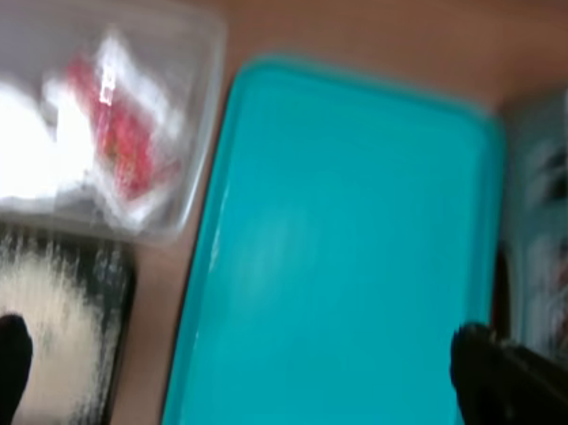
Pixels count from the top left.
Q1. gap between jaw tips and the red-and-white snack wrapper @ <122, 98> (cm)?
A1. 35.1

